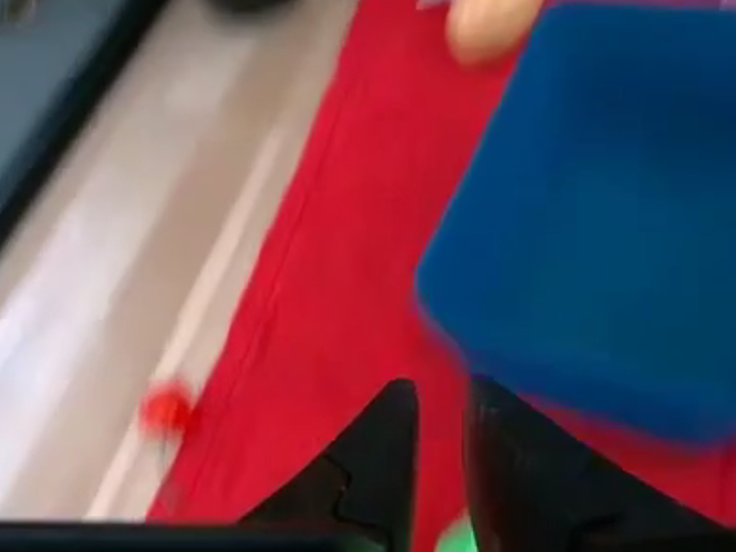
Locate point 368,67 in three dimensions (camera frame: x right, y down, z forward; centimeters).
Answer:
(0.0, -13.2, 39.4)

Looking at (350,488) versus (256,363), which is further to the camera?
(256,363)

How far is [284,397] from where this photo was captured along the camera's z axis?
0.896 feet

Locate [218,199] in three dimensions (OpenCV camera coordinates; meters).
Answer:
(-0.086, -0.044, 0.360)

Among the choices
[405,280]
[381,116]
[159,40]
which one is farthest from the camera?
[159,40]

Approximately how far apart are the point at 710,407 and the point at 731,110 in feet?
0.594

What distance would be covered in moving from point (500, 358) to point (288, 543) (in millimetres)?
181

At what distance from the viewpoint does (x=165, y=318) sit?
0.318 metres

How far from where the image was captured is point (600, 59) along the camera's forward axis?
0.299 metres

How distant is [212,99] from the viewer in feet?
1.374

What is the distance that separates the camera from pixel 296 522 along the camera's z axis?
5.8cm

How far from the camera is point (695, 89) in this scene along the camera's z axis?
290mm

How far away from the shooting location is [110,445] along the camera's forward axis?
0.281m

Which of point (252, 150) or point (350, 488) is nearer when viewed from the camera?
point (350, 488)

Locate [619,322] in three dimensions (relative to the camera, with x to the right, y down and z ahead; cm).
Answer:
(10.6, 2.0, 25.4)

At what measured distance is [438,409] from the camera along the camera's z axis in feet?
0.828

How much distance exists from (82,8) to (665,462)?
2.516 m

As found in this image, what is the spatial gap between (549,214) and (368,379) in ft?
0.390

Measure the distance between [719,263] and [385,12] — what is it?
27.8 centimetres

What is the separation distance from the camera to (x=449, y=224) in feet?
0.750

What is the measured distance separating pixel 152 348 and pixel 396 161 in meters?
0.162

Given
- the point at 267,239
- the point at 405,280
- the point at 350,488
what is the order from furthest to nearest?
1. the point at 267,239
2. the point at 405,280
3. the point at 350,488

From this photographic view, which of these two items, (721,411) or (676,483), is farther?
(676,483)
